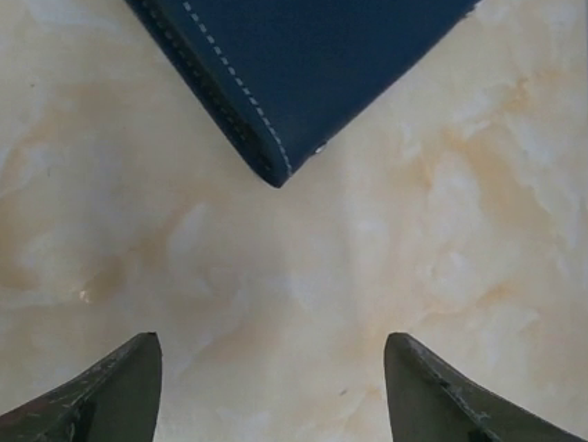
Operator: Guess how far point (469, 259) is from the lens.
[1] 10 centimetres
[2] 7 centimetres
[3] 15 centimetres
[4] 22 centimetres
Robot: 4
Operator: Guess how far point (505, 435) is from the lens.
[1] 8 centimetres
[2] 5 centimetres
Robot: 1
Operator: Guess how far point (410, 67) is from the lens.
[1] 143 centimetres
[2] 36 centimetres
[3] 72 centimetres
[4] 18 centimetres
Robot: 4
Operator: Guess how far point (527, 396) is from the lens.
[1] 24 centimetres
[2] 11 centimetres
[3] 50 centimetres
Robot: 1
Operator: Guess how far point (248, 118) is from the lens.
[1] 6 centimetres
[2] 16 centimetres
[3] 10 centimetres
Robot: 2
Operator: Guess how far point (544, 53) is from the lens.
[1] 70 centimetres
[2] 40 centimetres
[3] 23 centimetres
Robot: 3
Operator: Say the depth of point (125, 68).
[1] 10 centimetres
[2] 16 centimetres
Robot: 2
